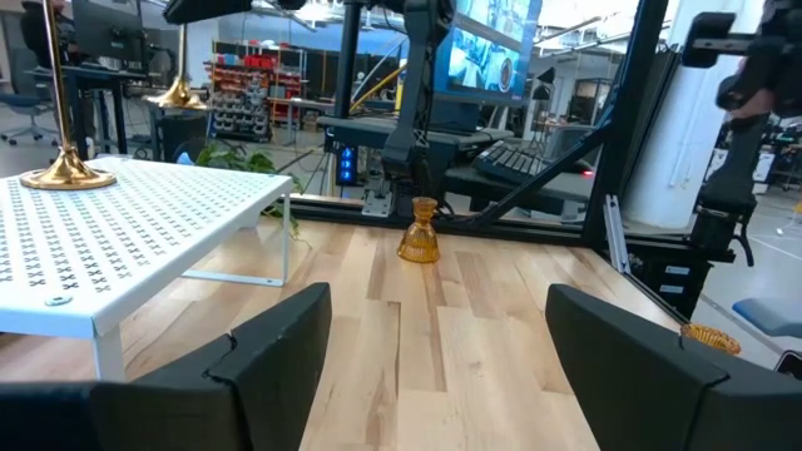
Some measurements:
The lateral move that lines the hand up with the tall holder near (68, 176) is 33.5 cm left.
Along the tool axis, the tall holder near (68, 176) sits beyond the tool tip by 28.3 cm.
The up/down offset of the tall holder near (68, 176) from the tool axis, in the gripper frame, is 2.8 cm down.
